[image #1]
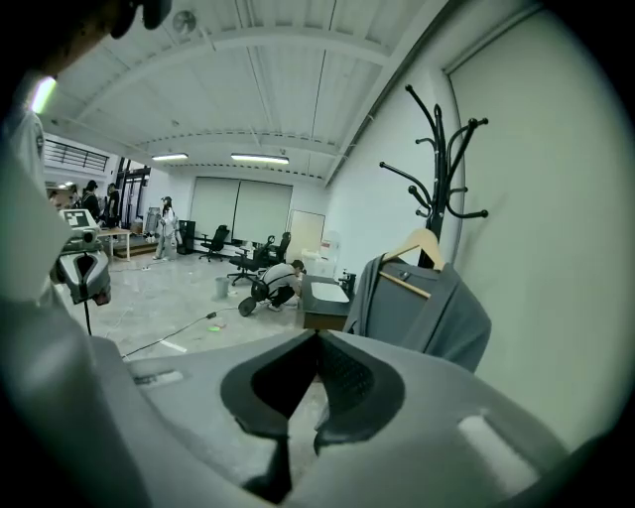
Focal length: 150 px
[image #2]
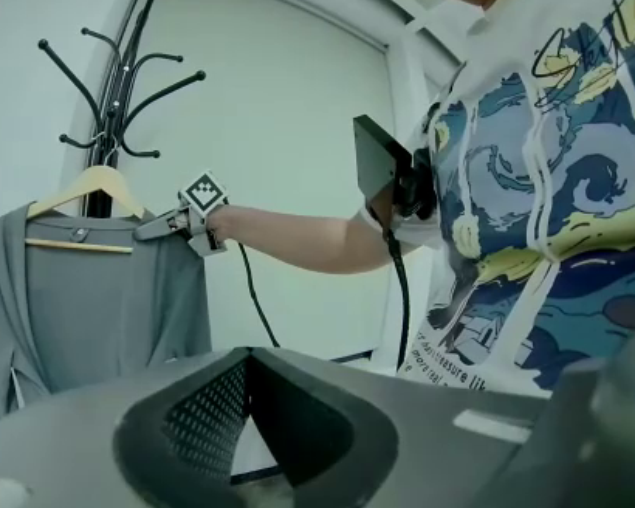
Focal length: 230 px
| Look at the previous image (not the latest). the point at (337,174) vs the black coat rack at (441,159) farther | point at (337,174) |
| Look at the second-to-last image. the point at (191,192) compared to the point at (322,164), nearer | point at (322,164) |
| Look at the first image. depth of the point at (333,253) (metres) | 2.2 |
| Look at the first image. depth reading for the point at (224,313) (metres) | 1.7 |
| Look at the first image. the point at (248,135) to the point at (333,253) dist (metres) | 2.7 |
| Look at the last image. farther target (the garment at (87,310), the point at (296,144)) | point at (296,144) |
